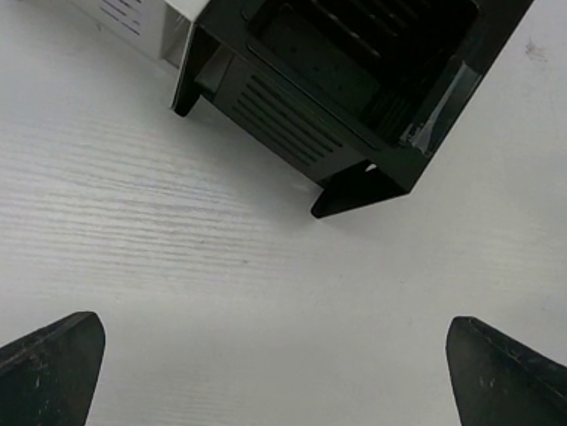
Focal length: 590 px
L/R offset to the black box @ (378, 24) from the tips? [m] Roughly is fine.
=> right: 0.05 m
Along the approach direction, how far must the gripper still advance to reach the black box @ (378, 24)? [m] Roughly is fine.
=> 0.20 m
